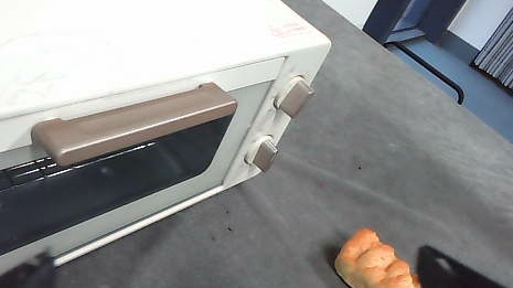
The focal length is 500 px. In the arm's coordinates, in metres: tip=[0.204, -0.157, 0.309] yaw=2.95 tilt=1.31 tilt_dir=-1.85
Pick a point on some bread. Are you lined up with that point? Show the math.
Bread: at (381, 278)
Where the gripper would land if lowered vertically: below the image
Offset right in the image ≈ 0.221 m
Offset up in the image ≈ 0.235 m
Image right, in the arm's axes = (cos(yaw), sin(yaw)) = (cos(2.95), sin(2.95)) = (-0.982, 0.190)
Image up, in the arm's axes = (-sin(yaw), cos(yaw)) = (-0.190, -0.982)
Move = offset right × image right + offset up × image up = 0.221 × (-0.982, 0.190) + 0.235 × (-0.190, -0.982) = (-0.262, -0.189) m
Goal = tip + move = (0.204, -0.157) + (-0.262, -0.189) = (-0.058, -0.346) m
Distance to move = √((-0.262)² + (-0.189)²) = 0.323 m
Lined up (within 0.02 m)? 0.323 ≥ 0.02, so no
